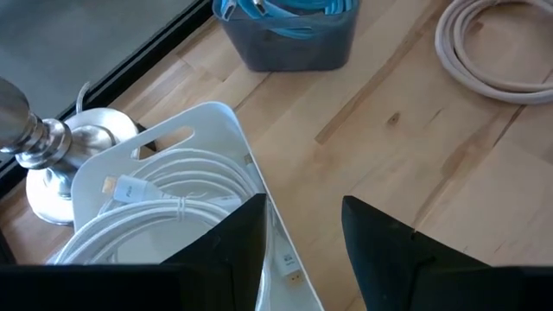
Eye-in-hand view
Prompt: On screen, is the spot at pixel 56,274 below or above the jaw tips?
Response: Below

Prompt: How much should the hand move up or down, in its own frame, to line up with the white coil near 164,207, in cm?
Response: 4.7 cm down

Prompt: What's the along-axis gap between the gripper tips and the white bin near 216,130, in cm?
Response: 13.6 cm

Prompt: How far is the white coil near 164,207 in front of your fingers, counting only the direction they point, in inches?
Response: 3.2 in

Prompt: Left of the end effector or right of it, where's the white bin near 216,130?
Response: Left

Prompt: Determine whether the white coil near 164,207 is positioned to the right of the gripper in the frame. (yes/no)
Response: No

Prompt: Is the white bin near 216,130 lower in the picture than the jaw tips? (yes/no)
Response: No

